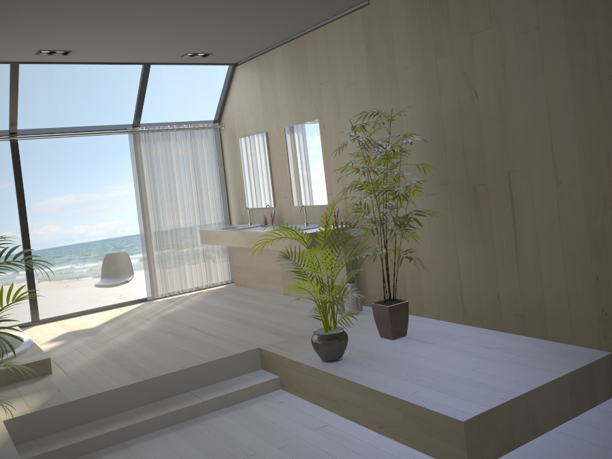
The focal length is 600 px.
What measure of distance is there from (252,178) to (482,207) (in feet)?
11.2

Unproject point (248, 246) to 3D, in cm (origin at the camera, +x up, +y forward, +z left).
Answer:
(-18, 648, 61)

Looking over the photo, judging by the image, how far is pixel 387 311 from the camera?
4.55 metres

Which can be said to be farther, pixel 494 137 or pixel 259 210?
pixel 259 210

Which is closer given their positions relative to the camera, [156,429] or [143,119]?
[156,429]

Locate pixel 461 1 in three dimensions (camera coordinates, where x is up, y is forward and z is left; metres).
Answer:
(1.67, 4.33, -1.14)

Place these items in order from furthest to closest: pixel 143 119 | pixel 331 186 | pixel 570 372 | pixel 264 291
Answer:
1. pixel 143 119
2. pixel 264 291
3. pixel 331 186
4. pixel 570 372

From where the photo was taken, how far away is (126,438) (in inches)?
156

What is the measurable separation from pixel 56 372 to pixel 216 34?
10.9ft

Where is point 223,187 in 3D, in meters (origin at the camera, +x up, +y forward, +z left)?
(0.54, 7.77, 1.07)

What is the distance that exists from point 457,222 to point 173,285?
395cm

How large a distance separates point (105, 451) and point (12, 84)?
4.03 metres

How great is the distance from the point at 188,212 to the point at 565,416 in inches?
201

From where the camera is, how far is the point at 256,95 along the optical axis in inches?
273

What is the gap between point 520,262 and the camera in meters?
4.27

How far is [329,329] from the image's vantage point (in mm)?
4257

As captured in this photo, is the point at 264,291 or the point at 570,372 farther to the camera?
the point at 264,291

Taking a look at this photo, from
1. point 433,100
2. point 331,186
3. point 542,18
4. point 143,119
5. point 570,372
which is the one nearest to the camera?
point 570,372

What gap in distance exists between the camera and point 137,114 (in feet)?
23.3

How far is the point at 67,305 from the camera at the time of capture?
16.5 metres

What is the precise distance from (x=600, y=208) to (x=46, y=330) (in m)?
5.33

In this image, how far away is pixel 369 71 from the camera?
5269 millimetres

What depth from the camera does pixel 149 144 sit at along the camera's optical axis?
7.23 metres
